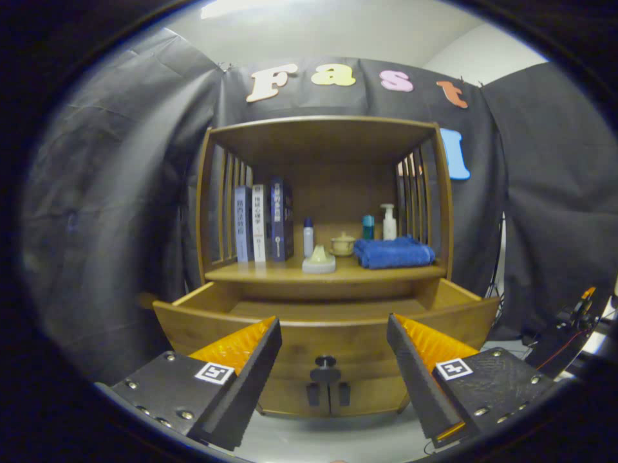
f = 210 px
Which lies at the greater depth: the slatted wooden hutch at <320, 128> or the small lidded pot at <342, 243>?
The small lidded pot.
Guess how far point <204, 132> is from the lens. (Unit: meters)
0.858 m.
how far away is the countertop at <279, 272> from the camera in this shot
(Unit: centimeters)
47.3 cm.
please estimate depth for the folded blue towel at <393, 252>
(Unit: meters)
0.447 m.
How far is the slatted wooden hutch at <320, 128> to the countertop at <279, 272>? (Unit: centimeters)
40.4 cm.
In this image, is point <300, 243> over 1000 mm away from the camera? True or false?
False.
